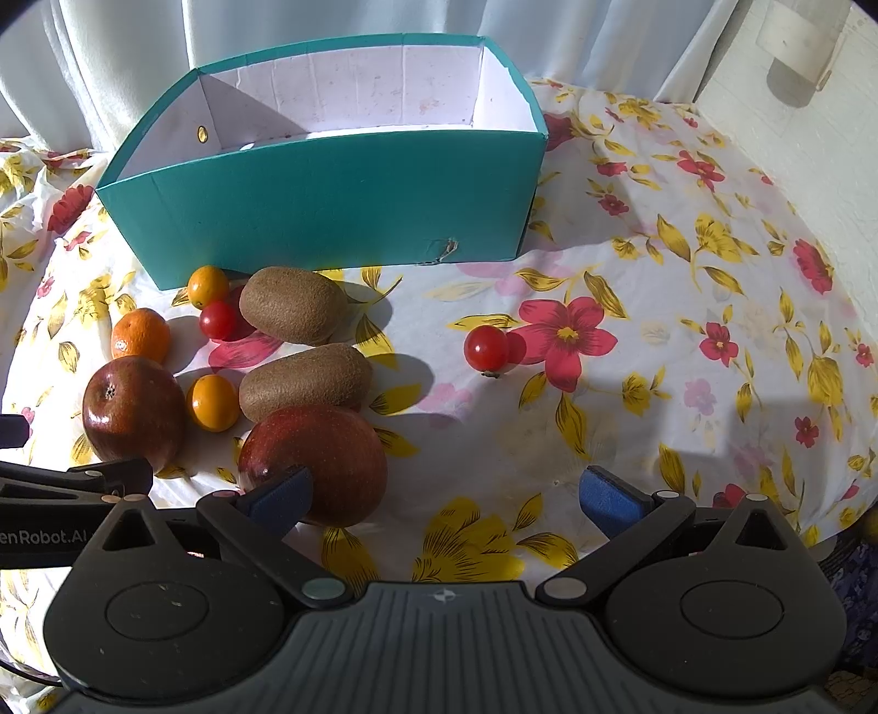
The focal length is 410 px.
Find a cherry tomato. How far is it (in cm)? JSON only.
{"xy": [486, 348], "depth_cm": 23.2}
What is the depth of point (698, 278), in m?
0.299
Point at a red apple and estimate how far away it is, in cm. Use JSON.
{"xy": [327, 440], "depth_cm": 16.3}
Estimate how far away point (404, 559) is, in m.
0.191
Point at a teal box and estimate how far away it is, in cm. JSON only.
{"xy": [370, 150], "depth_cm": 18.8}
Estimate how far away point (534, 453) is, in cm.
22.3
